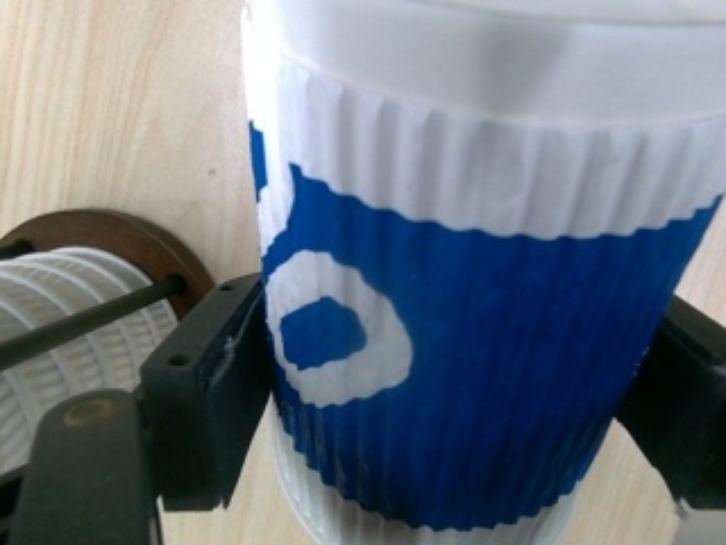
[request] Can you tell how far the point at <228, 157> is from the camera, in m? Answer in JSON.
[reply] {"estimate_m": 0.203}
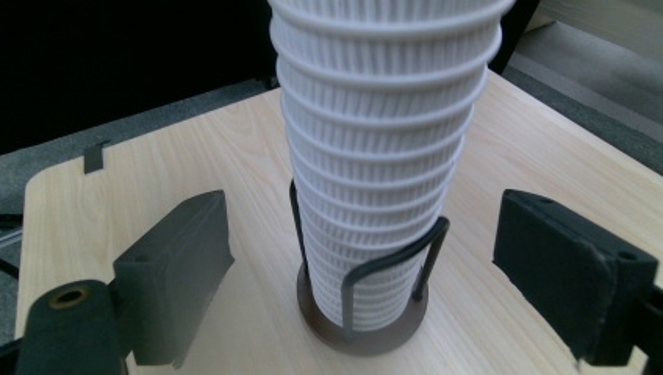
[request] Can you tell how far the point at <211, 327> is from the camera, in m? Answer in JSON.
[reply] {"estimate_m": 0.275}
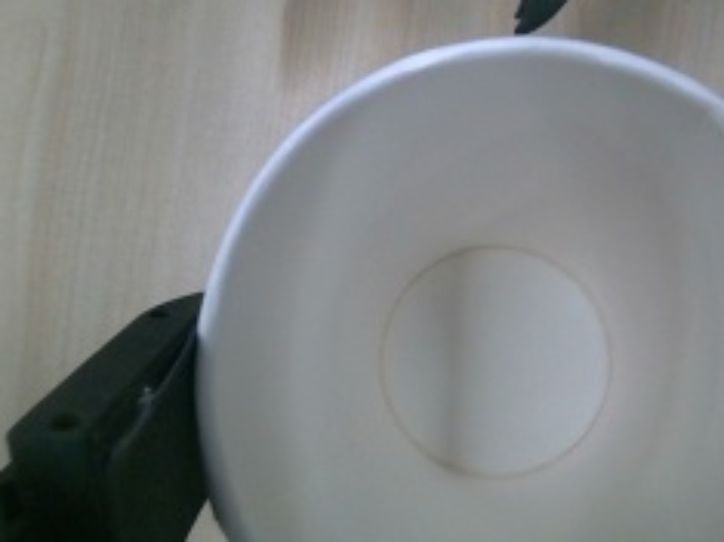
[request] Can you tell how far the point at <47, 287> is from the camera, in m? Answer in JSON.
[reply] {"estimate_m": 0.189}
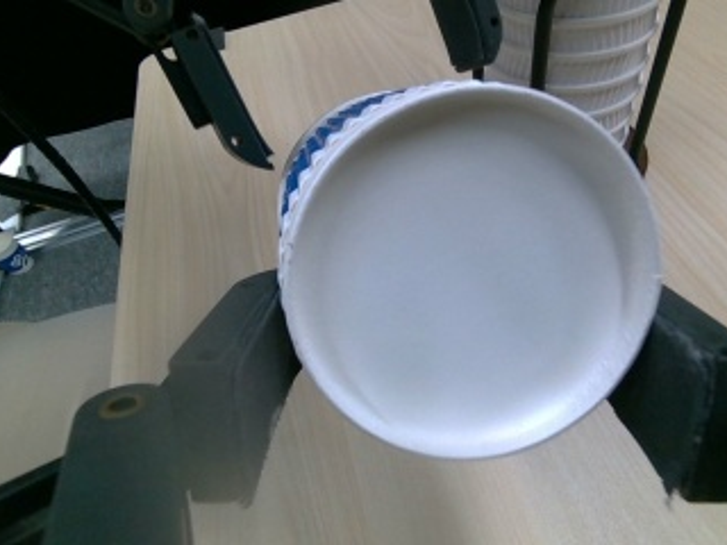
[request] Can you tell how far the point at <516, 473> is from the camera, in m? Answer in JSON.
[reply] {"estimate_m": 0.191}
